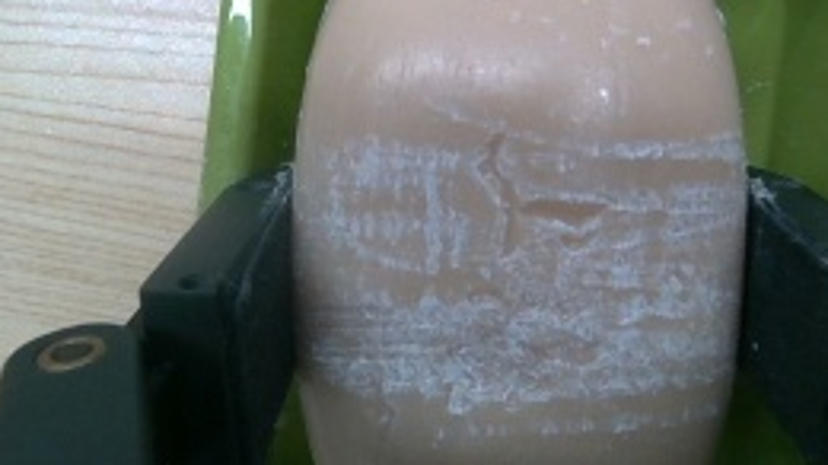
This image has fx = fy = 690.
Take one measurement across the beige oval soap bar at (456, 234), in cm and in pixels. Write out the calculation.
True size ≈ 5.2 cm
Opposite edges: (297, 234), (740, 234)
Apparent size = 740 - 297 = 443 px
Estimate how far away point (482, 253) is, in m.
0.074
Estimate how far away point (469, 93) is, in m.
0.070
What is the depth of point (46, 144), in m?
0.128
